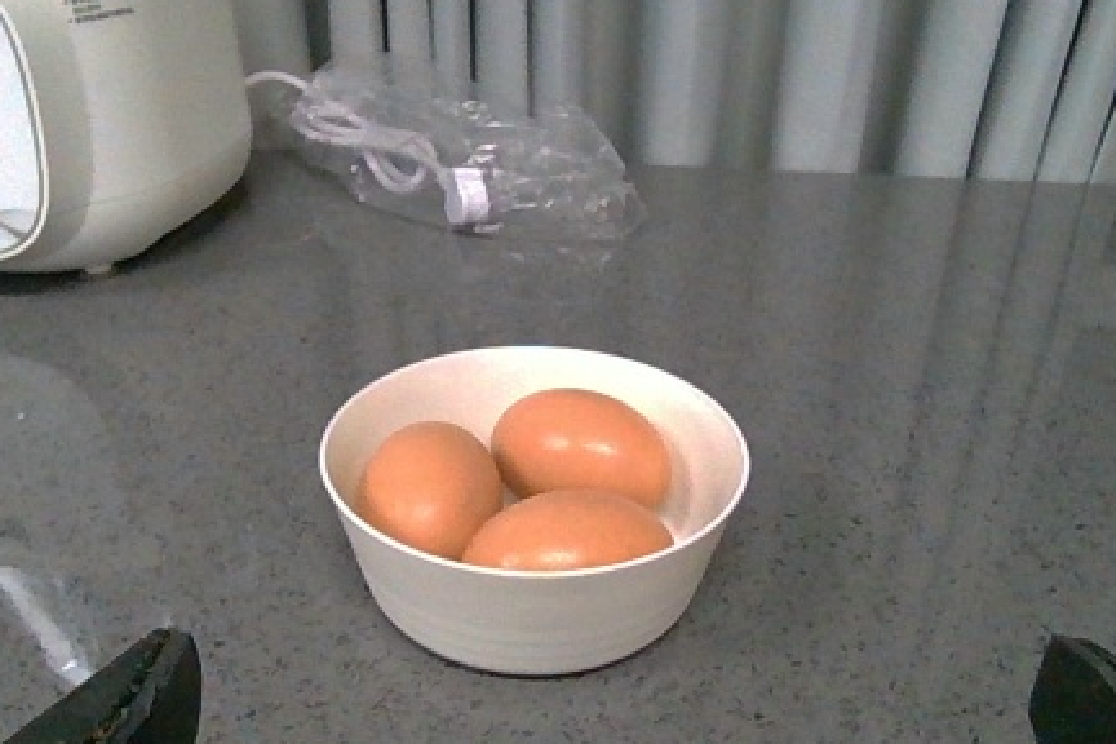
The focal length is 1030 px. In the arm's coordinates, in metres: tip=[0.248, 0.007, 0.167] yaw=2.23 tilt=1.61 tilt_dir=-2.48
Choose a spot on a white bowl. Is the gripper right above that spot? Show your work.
White bowl: at (541, 600)
Where the gripper would land: below the image
Offset right in the image ~ -0.005 m
Offset up in the image ~ 0.119 m
Image right, in the arm's axes = (cos(yaw), sin(yaw)) = (cos(2.23), sin(2.23)) = (-0.612, 0.790)
Image up, in the arm's axes = (-sin(yaw), cos(yaw)) = (-0.790, -0.612)
Move = offset right * image right + offset up * image up = -0.005 * (-0.612, 0.790) + 0.119 * (-0.790, -0.612) = (-0.091, -0.077) m
Target = tip + move = (0.248, 0.007) + (-0.091, -0.077) = (0.157, -0.070) m
Length of the move = sqrt((-0.091)**2 + (-0.077)**2) = 0.119 m
Lined up (within 0.02 m)? 0.119 >= 0.02, so no
